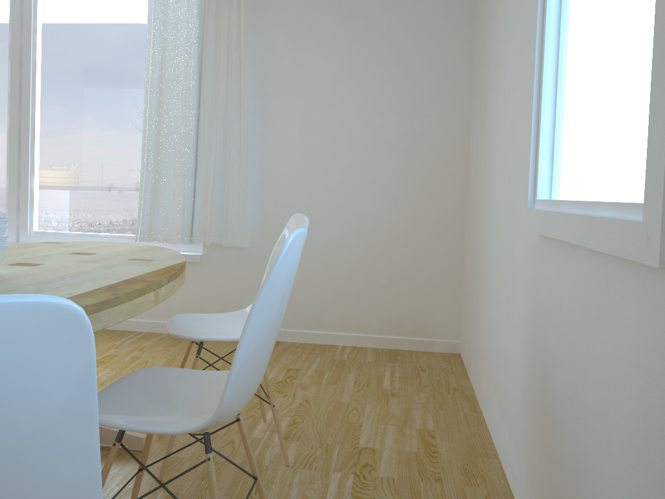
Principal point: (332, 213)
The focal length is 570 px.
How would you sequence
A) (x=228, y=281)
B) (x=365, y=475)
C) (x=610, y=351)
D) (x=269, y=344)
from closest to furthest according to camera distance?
(x=610, y=351) → (x=269, y=344) → (x=365, y=475) → (x=228, y=281)

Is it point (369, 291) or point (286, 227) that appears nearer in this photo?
point (286, 227)

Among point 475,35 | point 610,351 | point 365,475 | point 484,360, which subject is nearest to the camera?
point 610,351

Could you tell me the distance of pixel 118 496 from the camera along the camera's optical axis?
1.83m

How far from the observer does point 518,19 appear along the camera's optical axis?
2.19 m

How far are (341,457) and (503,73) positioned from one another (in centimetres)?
170

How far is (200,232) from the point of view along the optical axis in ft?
12.2

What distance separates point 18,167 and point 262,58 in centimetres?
190

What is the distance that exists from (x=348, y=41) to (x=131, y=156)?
1.67 m

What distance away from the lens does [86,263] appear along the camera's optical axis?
188 centimetres

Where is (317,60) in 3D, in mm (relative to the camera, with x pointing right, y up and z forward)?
(-98, 980, 3682)

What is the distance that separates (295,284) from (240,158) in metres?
0.89

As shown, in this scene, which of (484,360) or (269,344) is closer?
(269,344)

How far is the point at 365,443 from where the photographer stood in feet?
7.47

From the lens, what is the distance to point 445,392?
9.52 feet

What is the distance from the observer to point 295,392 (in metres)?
2.82

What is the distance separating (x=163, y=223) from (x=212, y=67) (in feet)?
3.45

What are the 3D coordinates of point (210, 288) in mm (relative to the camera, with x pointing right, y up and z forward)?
(-813, -502, 3816)

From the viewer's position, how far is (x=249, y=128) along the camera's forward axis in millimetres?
3682

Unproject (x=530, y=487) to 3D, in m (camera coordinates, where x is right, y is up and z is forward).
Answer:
(0.59, -0.81, 1.70)

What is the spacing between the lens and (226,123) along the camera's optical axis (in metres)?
3.69

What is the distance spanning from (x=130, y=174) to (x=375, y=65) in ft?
5.94

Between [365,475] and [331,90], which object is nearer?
[365,475]
